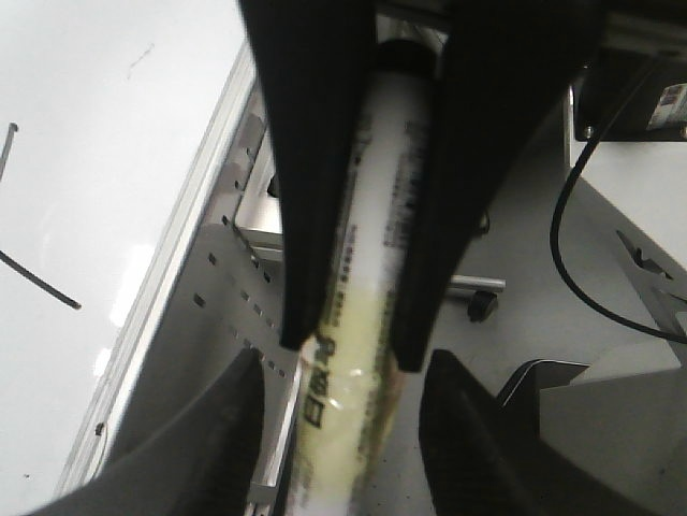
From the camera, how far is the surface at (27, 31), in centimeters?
The distance from the camera to the surface at (27, 31) is 32.5 cm.

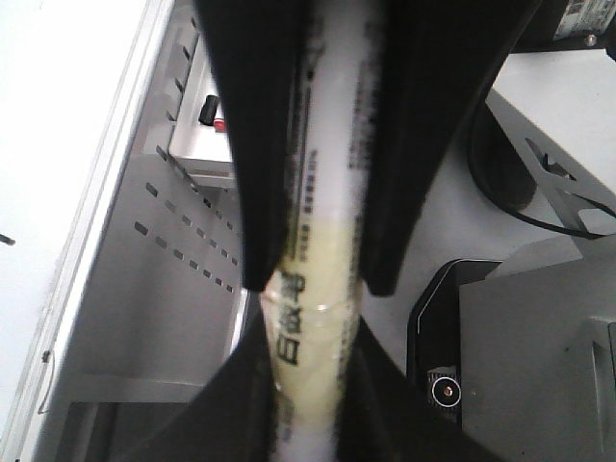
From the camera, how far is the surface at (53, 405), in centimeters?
The distance from the camera to the surface at (53, 405) is 26.3 cm.

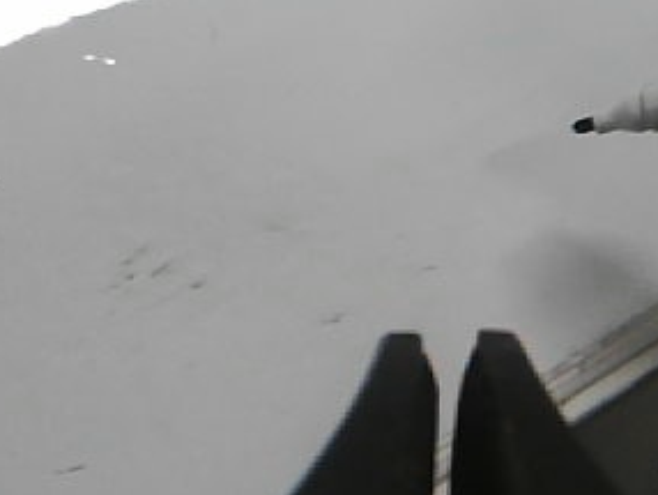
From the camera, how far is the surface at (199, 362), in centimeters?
The distance from the camera to the surface at (199, 362) is 35.0 cm.

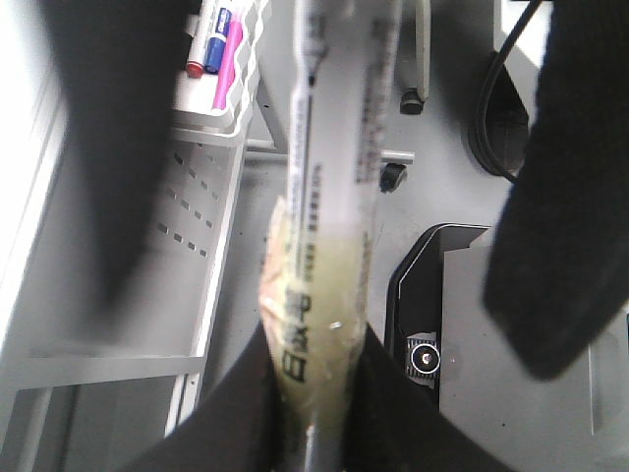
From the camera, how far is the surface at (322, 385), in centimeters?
The distance from the camera to the surface at (322, 385) is 9.1 cm.

